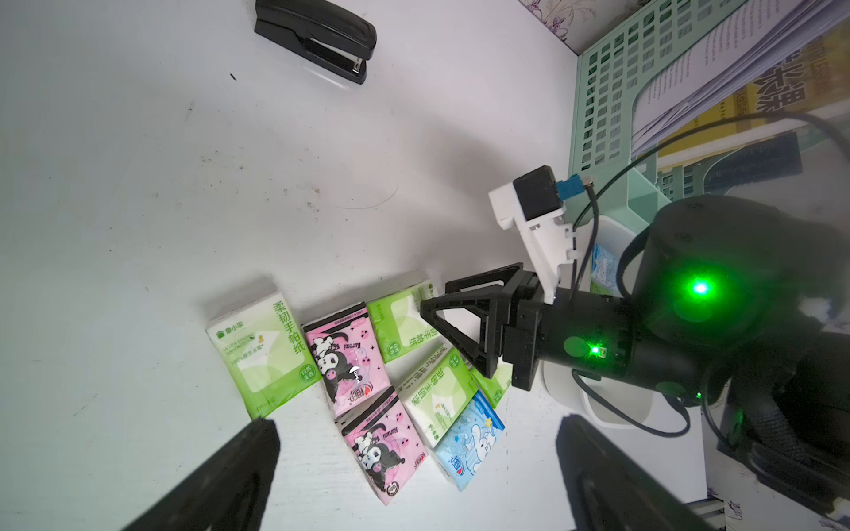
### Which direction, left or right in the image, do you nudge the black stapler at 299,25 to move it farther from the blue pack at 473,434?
Left

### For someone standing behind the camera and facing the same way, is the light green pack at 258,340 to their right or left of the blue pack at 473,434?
Left

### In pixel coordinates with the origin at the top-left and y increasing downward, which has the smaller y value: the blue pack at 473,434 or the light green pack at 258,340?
The light green pack

